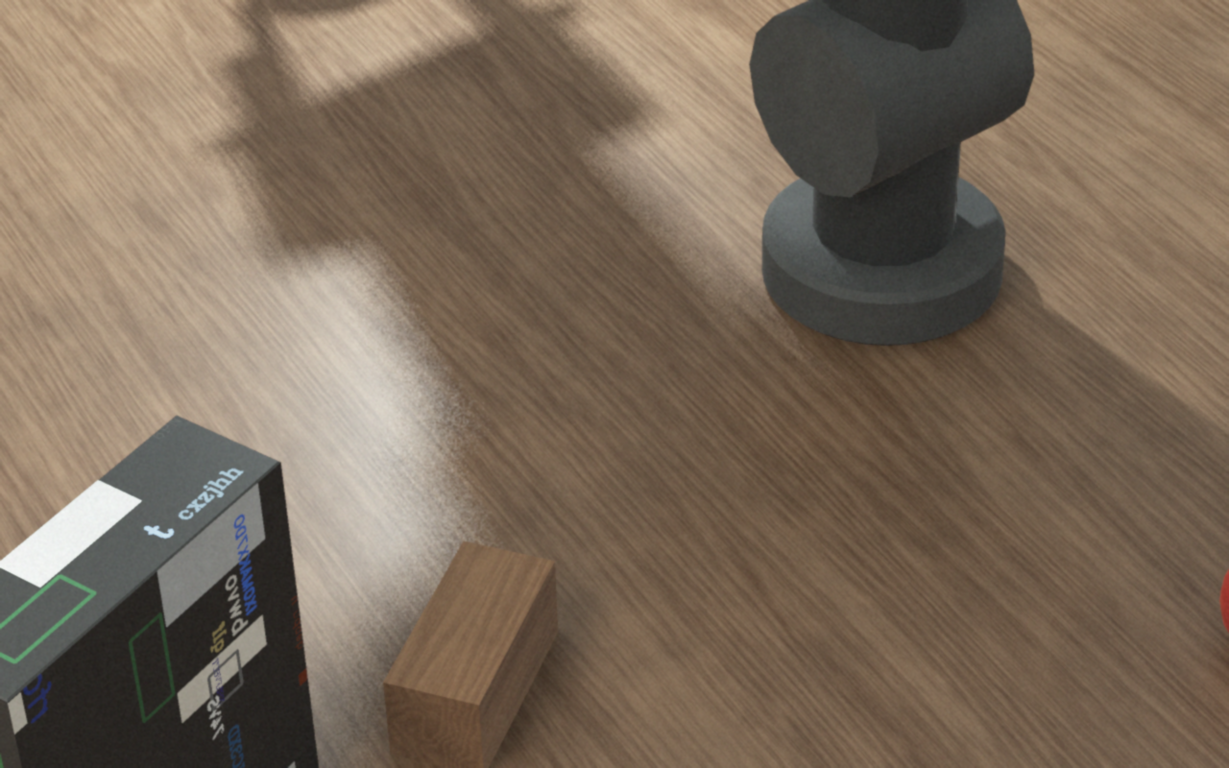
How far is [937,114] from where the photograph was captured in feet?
4.81

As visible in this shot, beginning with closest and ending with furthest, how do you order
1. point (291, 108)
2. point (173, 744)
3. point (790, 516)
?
point (173, 744) → point (790, 516) → point (291, 108)

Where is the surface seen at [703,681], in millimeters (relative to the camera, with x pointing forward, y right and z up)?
(1351, 41, -139)

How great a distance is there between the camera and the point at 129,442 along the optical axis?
1.49 meters

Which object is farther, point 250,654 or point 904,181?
point 904,181

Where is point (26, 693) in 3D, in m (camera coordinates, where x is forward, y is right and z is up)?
(1.085, -0.220, -0.116)

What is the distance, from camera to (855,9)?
56.88 inches

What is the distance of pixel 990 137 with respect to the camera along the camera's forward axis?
168.9 cm

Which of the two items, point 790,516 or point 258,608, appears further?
point 790,516

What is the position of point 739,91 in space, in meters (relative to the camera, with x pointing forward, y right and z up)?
(1.732, 0.075, 0.175)

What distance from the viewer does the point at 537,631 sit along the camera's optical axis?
1343 millimetres

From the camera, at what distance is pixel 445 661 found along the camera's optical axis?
1299mm

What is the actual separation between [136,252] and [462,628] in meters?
0.41

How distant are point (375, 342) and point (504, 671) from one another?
0.30m

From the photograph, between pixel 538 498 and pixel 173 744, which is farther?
pixel 538 498

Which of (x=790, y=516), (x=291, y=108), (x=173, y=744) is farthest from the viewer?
(x=291, y=108)

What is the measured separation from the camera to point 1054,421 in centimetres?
149.0

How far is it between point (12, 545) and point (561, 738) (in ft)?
1.00

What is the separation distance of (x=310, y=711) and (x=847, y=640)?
26.4cm

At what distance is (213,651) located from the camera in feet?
3.89

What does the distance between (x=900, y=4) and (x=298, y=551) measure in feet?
1.32

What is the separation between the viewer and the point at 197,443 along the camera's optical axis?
1.19 metres

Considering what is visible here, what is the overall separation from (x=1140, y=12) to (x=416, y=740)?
748 mm
